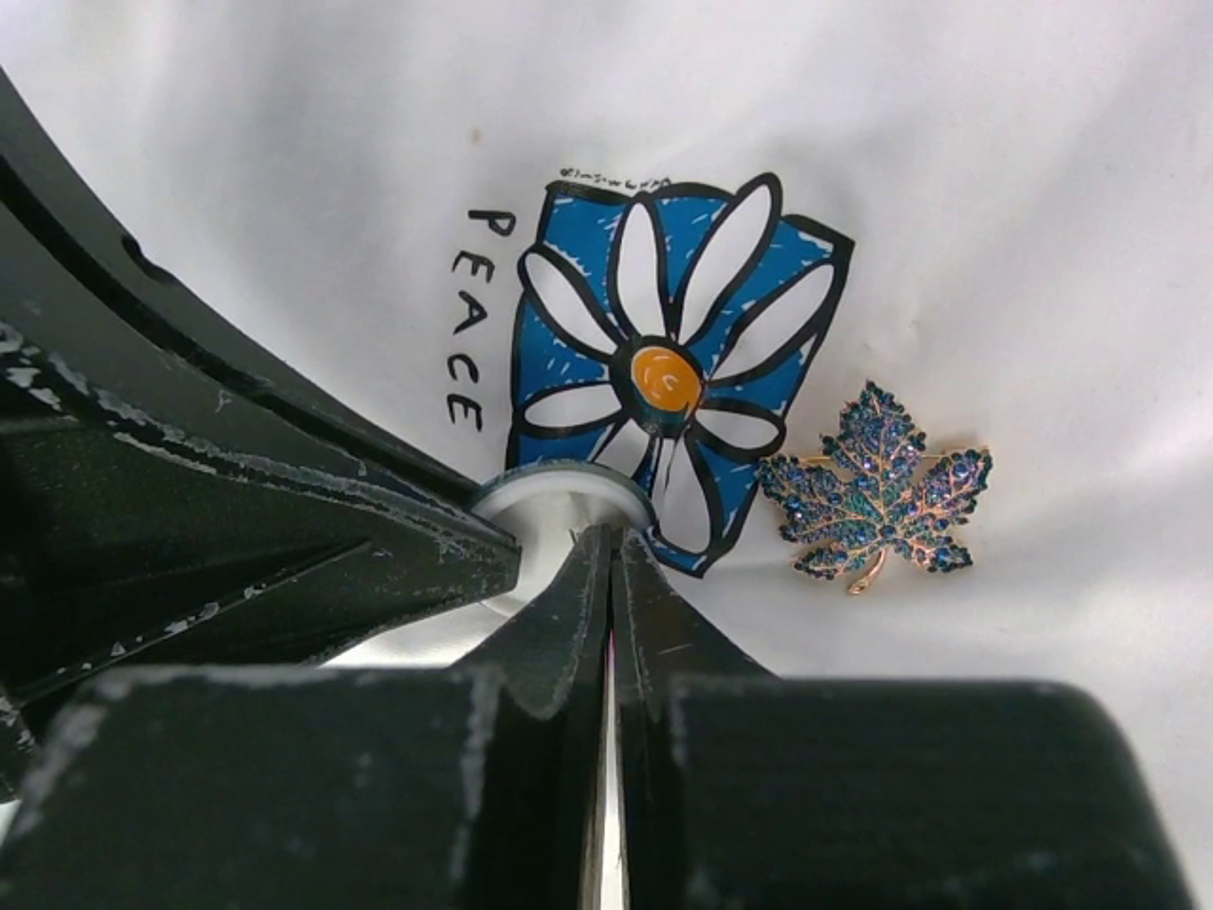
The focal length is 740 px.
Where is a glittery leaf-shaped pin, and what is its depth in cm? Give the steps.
Pixel: (874, 512)
Edge pixels: (828, 578), (917, 430)
Span in the image = sqrt((917 - 828)**2 + (578 - 430)**2) = 173 px
True span ~ 3.3 cm
Depth = focal length * true span / span in the image = 740 * 3.3 / 173 = 14.1 cm
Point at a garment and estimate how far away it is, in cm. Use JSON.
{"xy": [300, 156], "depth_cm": 17.0}
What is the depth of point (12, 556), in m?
0.09
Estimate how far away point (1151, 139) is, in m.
0.12
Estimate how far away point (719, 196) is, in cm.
14.0
